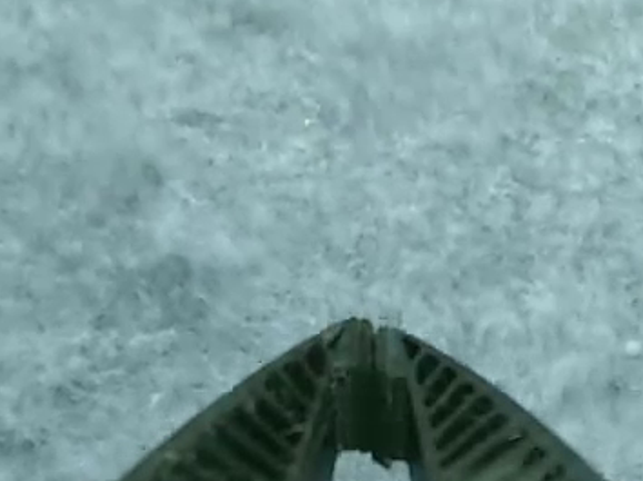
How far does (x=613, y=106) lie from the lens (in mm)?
152

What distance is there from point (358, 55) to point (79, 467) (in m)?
0.083

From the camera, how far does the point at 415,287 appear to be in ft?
0.474

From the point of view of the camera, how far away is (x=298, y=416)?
105 millimetres

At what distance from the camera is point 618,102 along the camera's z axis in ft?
0.499

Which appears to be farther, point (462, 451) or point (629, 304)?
point (629, 304)

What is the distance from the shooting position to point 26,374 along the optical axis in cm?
13.7

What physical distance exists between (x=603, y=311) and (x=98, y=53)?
0.329 ft

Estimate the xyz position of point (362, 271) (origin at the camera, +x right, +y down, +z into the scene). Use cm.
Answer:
(0.7, 0.5, 14.4)

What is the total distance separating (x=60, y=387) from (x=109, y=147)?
0.129ft

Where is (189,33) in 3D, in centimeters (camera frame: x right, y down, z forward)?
(-2.3, -3.7, 14.7)

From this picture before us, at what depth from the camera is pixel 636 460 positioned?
14.3cm

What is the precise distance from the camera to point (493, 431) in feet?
0.329

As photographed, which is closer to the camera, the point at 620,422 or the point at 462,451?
the point at 462,451

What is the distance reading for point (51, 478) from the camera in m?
0.135

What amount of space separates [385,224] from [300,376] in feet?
0.134

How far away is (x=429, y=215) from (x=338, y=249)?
0.058 feet

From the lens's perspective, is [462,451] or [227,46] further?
[227,46]

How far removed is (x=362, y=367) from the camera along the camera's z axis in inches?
4.50

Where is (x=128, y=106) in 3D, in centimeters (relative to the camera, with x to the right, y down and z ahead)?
(-3.3, -2.3, 14.4)
